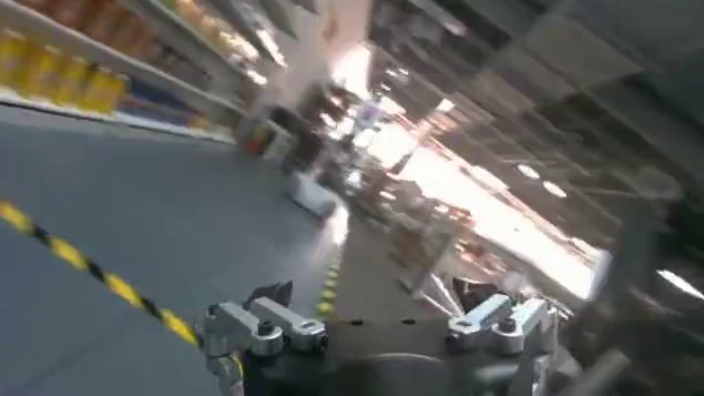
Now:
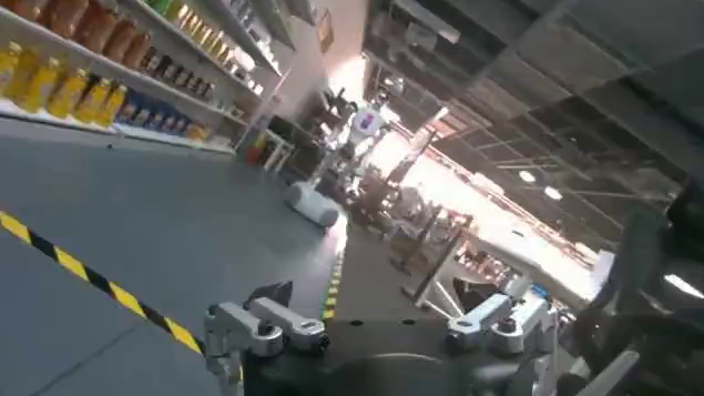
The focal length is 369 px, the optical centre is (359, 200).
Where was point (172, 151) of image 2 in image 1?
[173, 140]
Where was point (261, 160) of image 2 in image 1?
[260, 150]
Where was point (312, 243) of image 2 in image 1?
[310, 235]
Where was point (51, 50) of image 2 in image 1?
[53, 39]
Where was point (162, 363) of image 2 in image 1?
[157, 354]
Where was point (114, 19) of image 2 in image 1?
[115, 7]
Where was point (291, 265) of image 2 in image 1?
[287, 258]
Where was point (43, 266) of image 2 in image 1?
[41, 256]
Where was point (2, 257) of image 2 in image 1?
[0, 247]
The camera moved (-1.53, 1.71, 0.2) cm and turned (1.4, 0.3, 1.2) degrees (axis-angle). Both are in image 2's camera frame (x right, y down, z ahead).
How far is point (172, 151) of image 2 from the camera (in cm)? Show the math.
Match in image 1: (173, 140)
Lens distortion: small
With the camera's turn undone = (173, 140) rotated by (-1.4, -0.3, -1.2) degrees = (170, 153)
Parallax in x = 170 - 172 = -2 px, too small to triangulate
Estimated depth ~ 281.7 cm
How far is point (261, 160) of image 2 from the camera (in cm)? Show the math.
Match in image 1: (260, 150)
Lens distortion: small
With the camera's turn undone = (260, 150) rotated by (-1.4, -0.3, -1.2) degrees = (257, 161)
Parallax in x = 257 - 261 = -4 px, too small to triangulate
Estimated depth ~ 507.9 cm
